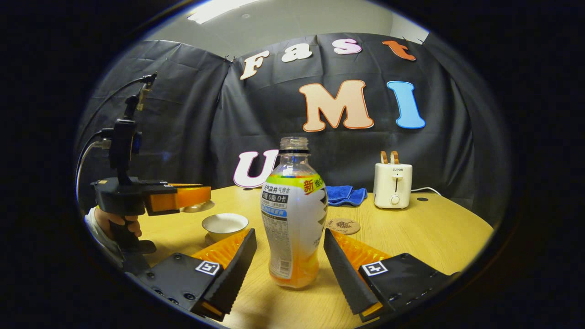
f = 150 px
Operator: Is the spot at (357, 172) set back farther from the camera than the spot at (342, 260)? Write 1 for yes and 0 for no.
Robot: 1
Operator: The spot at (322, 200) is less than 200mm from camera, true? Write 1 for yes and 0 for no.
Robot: 1
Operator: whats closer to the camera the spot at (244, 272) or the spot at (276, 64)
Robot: That would be the spot at (244, 272).
